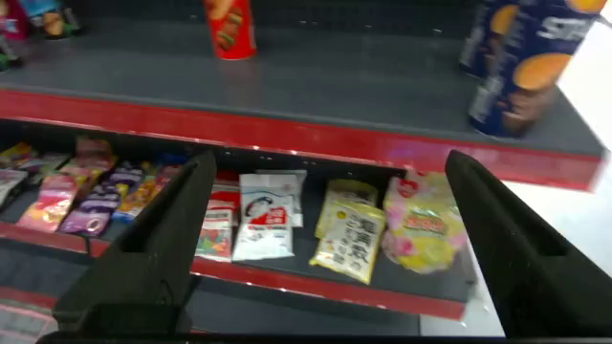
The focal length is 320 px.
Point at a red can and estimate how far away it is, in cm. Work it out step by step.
Position in the image: (229, 27)
Edges: (211, 31), (252, 27)
Apparent size = √((252 − 211)² + (31 − 27)²) = 41 px
Physical size ≈ 6.2 cm
Distance = focal length × physical size / apparent size = 320 × 6.2 / 41 = 48.4 cm
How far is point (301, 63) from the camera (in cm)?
50.1
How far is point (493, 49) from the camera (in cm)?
42.8
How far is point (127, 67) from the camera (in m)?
0.493
